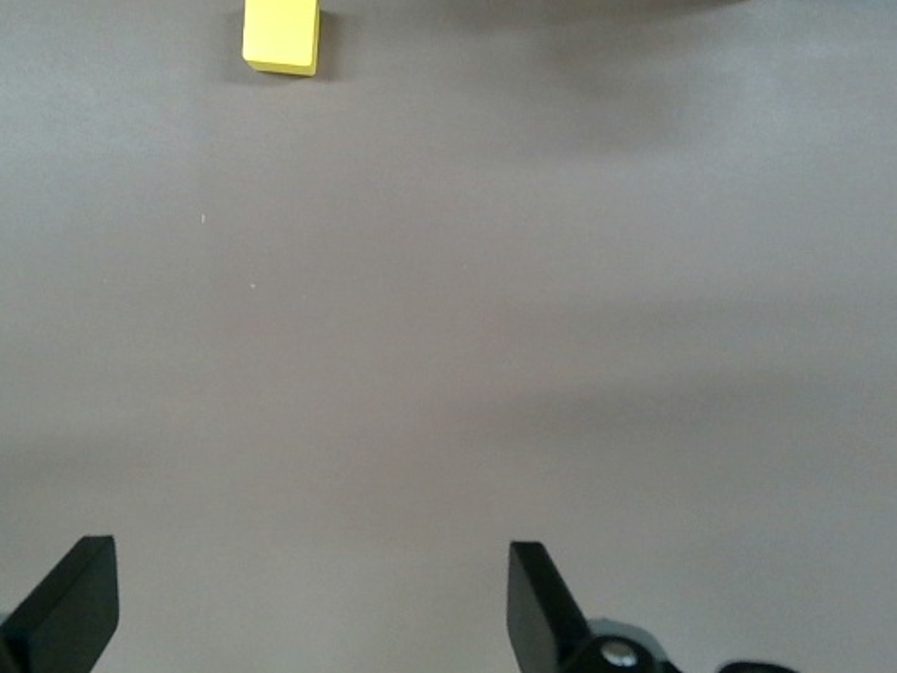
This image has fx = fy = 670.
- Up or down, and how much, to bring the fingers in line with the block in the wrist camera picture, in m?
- Up by 0.224 metres
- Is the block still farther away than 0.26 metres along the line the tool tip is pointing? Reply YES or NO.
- YES
